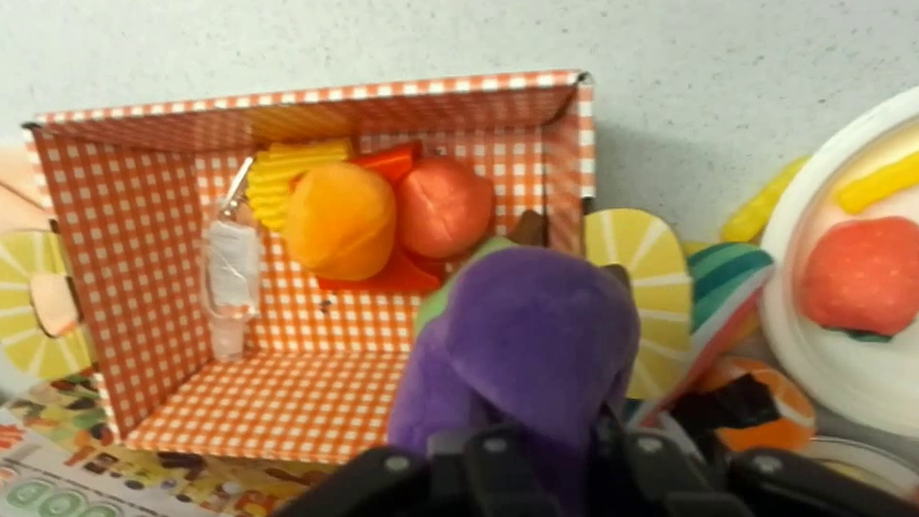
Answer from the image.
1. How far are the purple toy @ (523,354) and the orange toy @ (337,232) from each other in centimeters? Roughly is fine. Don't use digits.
Eighteen centimetres
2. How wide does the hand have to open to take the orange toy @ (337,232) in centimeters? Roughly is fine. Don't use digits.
Five centimetres
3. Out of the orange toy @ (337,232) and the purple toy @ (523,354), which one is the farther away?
The orange toy
